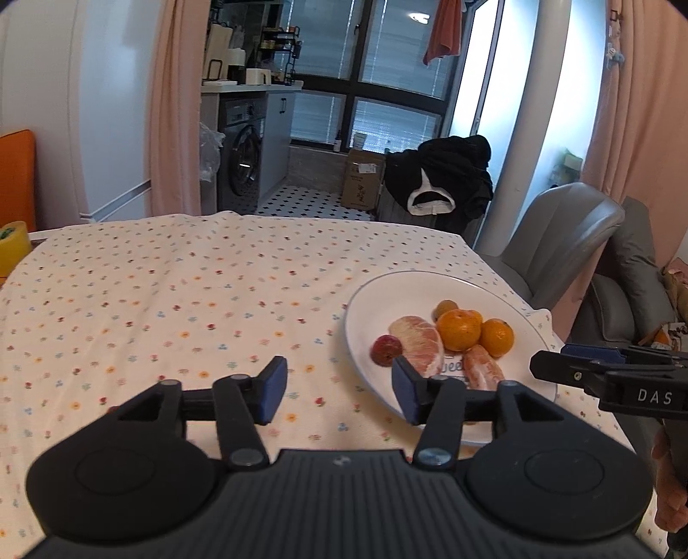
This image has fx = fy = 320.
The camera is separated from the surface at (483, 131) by 1531mm.
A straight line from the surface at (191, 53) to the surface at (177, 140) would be 339mm long.
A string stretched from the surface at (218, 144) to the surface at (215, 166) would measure 116mm.
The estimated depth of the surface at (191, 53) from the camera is 818mm.
